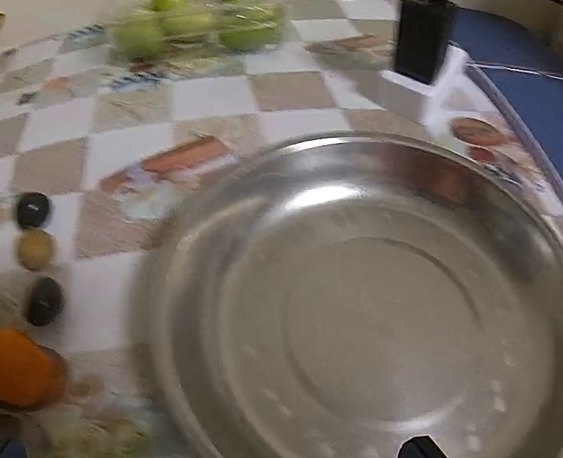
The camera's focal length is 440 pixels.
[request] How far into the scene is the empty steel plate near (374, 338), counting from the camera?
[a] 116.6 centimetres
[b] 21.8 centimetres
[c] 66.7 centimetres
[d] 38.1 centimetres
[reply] [b]
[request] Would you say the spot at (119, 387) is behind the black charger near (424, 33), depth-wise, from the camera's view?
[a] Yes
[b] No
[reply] [b]
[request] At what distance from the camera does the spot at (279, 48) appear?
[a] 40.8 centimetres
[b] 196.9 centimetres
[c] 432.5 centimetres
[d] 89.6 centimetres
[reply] [a]
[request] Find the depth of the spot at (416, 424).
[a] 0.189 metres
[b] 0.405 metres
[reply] [a]
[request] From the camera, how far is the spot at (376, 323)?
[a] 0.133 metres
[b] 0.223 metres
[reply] [b]
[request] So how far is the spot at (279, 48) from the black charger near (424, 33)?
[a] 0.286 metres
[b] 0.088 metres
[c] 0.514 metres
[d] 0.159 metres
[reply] [d]
